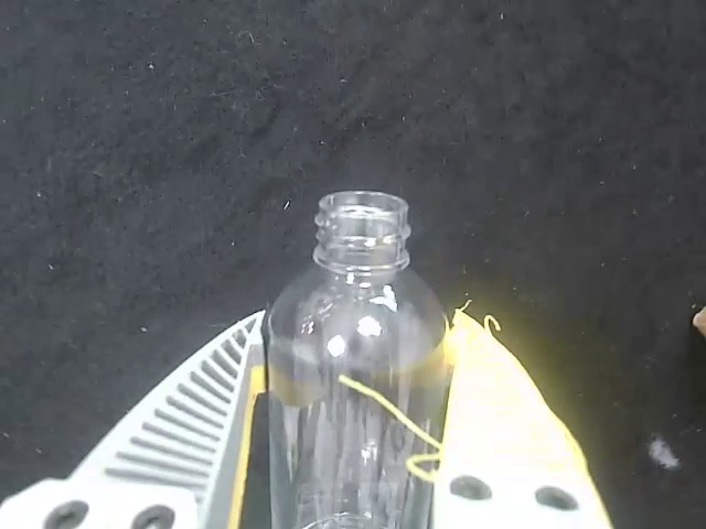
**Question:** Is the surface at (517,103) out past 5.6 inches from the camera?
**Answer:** Yes

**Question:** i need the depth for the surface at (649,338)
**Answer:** Roughly 0.193 metres

